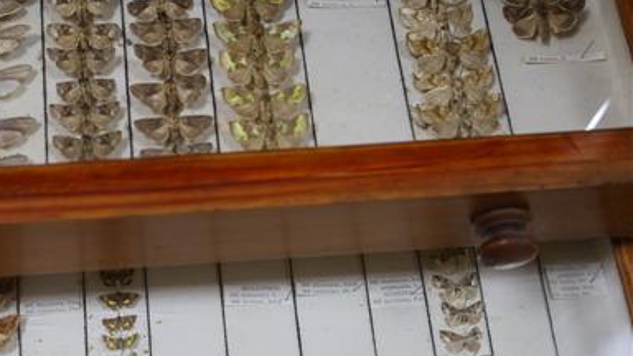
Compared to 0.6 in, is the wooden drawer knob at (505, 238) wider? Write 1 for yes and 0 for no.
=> 1
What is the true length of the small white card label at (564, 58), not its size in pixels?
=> About 1.5 in.
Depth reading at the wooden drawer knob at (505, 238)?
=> About 32.1 in from the camera.
